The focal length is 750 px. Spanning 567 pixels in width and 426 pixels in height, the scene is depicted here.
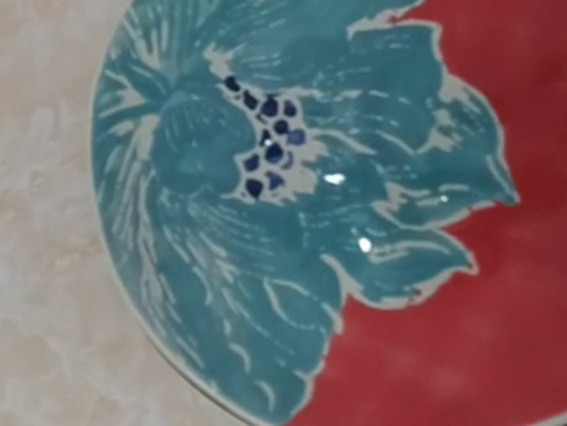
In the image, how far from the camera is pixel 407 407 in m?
0.20

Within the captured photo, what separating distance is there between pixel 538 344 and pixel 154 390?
135 mm

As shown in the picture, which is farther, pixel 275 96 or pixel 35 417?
pixel 35 417

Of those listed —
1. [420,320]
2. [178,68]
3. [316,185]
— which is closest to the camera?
[420,320]

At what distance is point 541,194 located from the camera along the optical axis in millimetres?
217

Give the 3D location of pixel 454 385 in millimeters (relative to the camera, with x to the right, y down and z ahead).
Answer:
(47, 48, 203)

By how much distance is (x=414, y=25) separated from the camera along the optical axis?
24.5 cm

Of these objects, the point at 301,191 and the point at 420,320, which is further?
the point at 301,191

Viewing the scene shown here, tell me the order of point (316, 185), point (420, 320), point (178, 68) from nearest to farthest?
point (420, 320), point (316, 185), point (178, 68)

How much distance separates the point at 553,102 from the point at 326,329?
0.321 feet

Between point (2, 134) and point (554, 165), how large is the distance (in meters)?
0.23

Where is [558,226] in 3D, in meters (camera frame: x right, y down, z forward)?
(0.080, 0.004, 0.211)

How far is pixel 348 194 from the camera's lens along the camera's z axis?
237 mm

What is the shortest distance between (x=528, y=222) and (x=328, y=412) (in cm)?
8.0

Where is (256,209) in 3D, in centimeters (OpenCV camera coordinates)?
(-0.9, -0.1, 24.5)

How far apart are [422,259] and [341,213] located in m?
0.03

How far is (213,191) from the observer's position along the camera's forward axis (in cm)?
25.0

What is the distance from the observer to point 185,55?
264 mm

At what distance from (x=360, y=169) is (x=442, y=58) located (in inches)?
1.79

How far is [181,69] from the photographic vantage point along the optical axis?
26.3 centimetres

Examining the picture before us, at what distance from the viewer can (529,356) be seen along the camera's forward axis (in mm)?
199

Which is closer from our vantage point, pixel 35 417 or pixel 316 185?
pixel 316 185

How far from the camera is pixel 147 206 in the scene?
0.817 feet
